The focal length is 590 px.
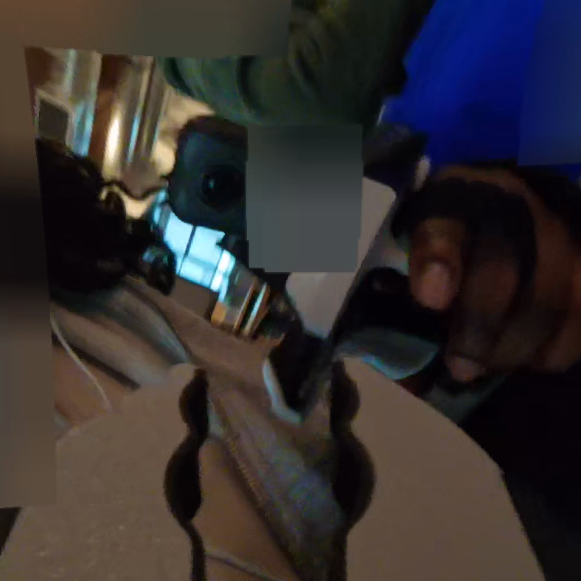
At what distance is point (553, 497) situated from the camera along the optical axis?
0.216 meters

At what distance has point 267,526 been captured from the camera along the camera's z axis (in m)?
0.237

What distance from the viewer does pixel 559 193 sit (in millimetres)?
229

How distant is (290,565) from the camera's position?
0.738 feet

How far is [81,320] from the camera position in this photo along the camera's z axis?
1.039 feet

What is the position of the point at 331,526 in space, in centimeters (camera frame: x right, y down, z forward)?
(1.7, 10.0, 23.2)

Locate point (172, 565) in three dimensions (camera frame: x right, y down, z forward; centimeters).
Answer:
(-1.5, 3.6, 7.1)

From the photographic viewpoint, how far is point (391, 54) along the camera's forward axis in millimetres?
860

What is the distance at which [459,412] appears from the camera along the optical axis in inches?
12.43

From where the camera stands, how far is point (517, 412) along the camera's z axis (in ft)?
0.881

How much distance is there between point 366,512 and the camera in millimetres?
80
